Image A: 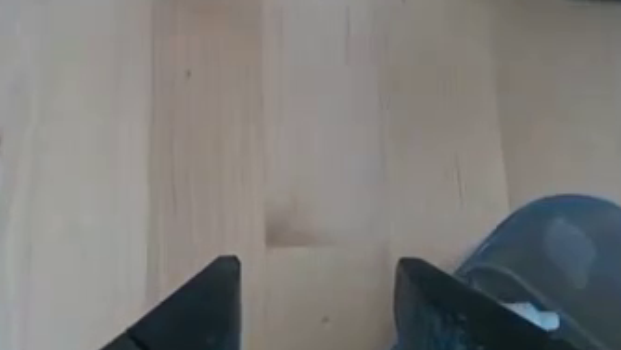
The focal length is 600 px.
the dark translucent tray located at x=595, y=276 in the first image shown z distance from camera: 0.236 m.
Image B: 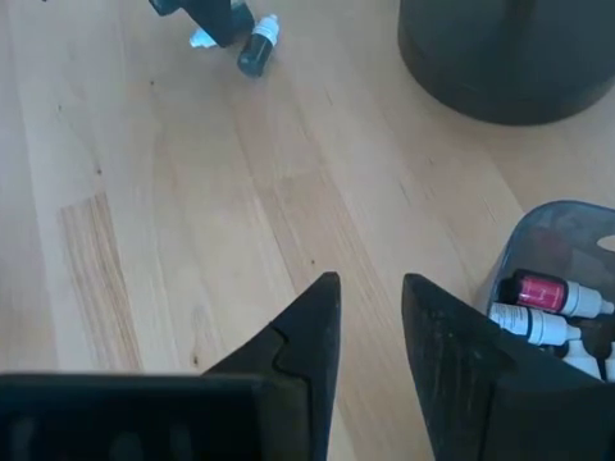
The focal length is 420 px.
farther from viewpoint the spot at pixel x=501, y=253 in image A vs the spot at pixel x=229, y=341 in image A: The spot at pixel x=501, y=253 in image A.
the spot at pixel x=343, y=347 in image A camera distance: 0.227 m.
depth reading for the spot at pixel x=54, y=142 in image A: 0.241 m.
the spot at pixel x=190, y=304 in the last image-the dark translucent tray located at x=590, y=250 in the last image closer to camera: The dark translucent tray located at x=590, y=250 in the last image.
